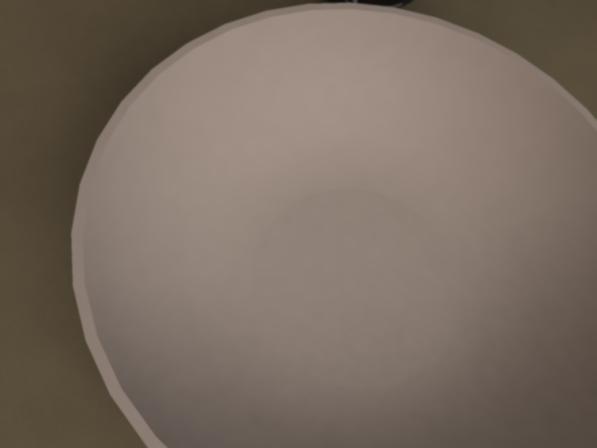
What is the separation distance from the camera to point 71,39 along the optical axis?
0.273m

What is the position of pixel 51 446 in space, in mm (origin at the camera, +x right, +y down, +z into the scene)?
(-73, 66, 203)

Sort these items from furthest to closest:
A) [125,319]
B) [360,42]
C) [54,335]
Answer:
1. [360,42]
2. [54,335]
3. [125,319]

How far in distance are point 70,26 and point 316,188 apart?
4.75 inches

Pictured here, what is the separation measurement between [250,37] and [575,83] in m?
0.153

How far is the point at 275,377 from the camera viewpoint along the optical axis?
0.217 metres

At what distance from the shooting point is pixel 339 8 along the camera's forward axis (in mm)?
240

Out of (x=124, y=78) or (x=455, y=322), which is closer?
(x=455, y=322)

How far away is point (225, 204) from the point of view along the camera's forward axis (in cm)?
24.0

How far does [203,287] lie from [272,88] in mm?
76

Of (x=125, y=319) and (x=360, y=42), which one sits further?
(x=360, y=42)

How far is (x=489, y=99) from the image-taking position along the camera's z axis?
0.250 m

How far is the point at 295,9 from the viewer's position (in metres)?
0.237

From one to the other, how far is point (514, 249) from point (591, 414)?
65 millimetres

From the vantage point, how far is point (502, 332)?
0.233 metres

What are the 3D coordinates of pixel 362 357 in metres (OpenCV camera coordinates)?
(0.021, 0.044, 0.225)

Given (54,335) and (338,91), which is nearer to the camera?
(54,335)

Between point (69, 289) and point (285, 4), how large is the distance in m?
0.154

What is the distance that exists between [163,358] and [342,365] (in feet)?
0.194

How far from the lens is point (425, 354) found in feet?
0.750

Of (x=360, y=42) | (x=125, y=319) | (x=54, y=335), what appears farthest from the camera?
(x=360, y=42)

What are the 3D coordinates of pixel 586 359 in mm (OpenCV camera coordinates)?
(90, 42, 214)

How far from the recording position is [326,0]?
0.302 m
